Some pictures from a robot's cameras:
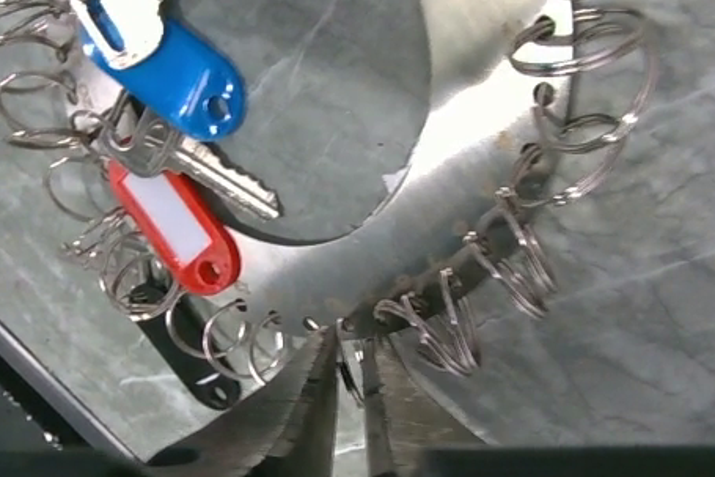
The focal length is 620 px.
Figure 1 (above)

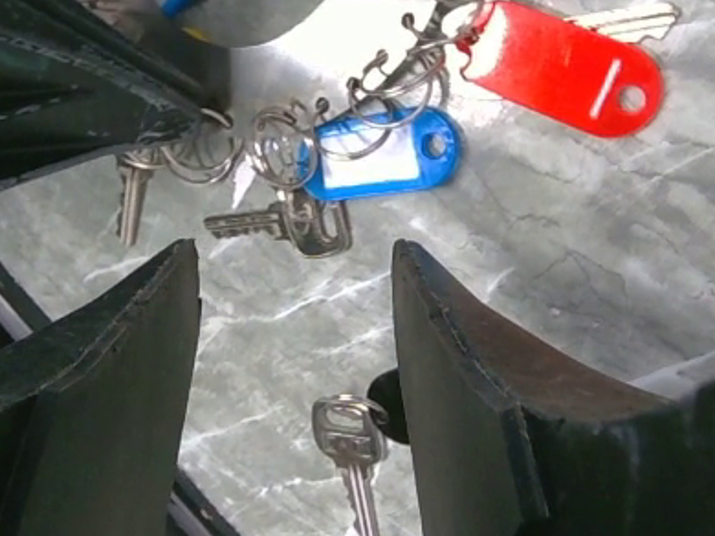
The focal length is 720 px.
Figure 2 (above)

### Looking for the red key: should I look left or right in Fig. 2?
Right.

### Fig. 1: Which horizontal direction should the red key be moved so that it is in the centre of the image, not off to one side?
Right.

